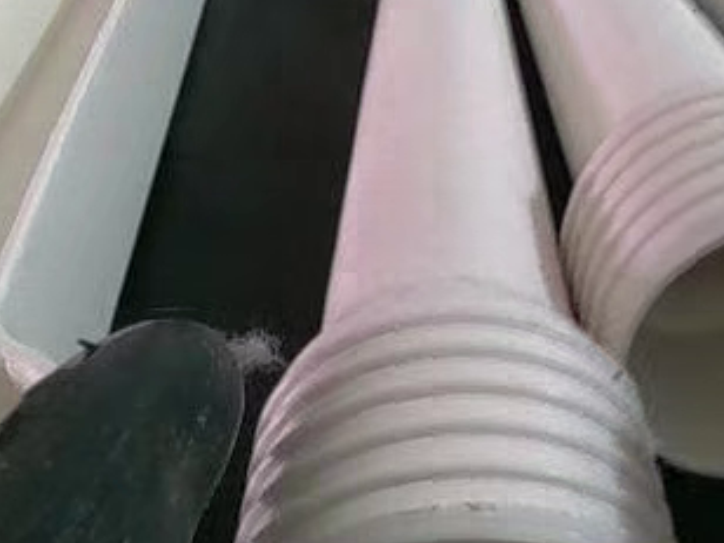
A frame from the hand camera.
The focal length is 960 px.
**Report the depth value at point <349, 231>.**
142 millimetres.

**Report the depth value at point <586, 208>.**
125 millimetres.

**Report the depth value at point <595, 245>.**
121 millimetres.

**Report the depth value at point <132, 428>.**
75 millimetres.

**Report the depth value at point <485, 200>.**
133 millimetres.

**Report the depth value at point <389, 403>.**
97 millimetres.

